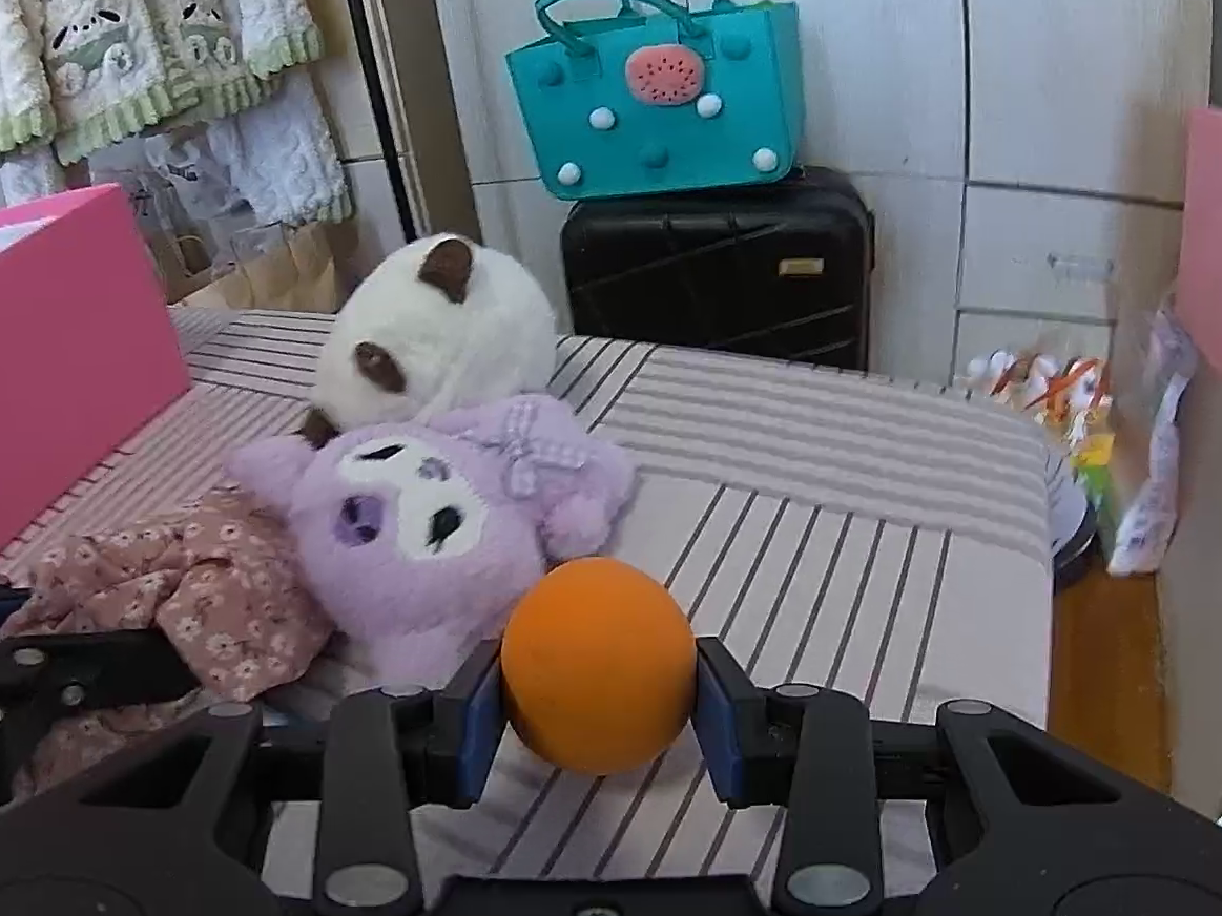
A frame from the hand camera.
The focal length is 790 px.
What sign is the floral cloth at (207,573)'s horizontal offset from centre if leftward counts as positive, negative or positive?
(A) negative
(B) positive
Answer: (B)
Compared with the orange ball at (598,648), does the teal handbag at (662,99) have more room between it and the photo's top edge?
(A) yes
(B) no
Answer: (B)
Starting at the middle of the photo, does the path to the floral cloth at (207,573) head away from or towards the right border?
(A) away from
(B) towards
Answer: (A)
